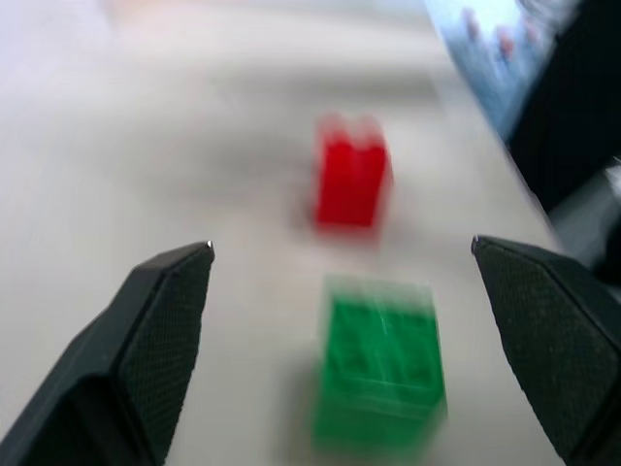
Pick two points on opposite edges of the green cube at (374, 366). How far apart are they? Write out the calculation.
Physical size ≈ 3.1 cm
Endpoints: (324, 361), (441, 374)
Size in pixels = √((441 - 324)² + (374 - 361)²) = 118 px
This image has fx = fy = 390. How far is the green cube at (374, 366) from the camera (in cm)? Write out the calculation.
Distance = focal length × physical size / size in pixels = 390 × 3.1 / 118 = 10.2 cm
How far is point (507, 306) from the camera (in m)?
0.09
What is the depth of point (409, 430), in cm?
10.4
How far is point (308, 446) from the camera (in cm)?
11.1
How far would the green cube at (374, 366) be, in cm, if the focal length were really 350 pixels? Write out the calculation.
Distance = focal length × physical size / size in pixels = 350 × 3.1 / 118 = 9.2 cm
